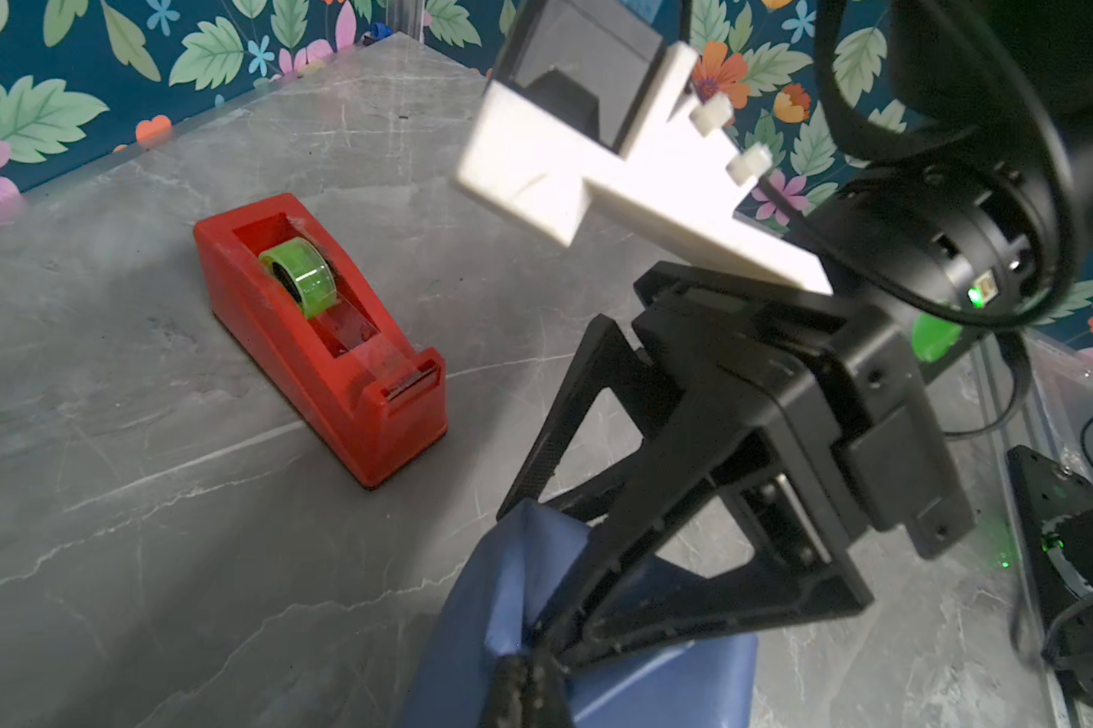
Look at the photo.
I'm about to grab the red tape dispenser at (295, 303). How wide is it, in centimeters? Approximately 7.2 centimeters
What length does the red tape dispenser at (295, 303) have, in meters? Approximately 0.160 meters
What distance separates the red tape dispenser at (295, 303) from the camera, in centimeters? Approximately 26.2 centimeters
